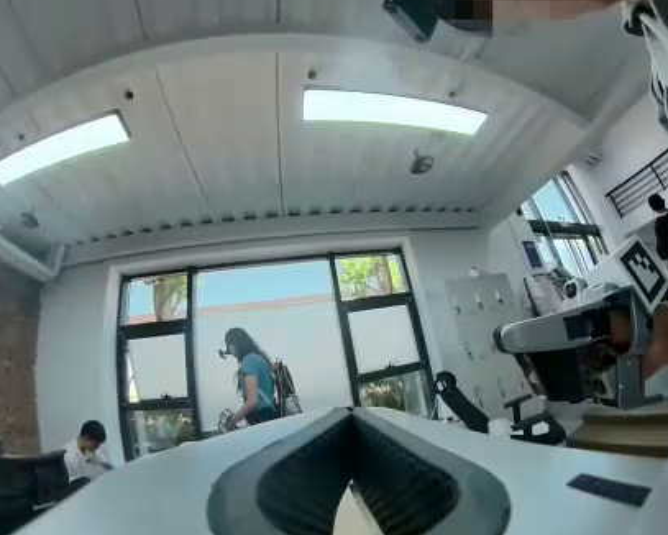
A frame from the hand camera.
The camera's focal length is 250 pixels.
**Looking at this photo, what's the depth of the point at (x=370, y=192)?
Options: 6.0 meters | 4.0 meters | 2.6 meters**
2.6 meters

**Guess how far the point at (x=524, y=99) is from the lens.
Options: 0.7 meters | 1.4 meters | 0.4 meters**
1.4 meters

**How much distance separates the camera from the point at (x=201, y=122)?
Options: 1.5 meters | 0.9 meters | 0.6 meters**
1.5 meters

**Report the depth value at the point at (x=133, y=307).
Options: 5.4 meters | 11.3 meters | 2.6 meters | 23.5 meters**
2.6 meters

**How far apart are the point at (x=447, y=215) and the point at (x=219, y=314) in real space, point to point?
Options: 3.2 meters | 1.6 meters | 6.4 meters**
3.2 meters

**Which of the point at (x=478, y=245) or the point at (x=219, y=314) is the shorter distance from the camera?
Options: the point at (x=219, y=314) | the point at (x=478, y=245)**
the point at (x=219, y=314)

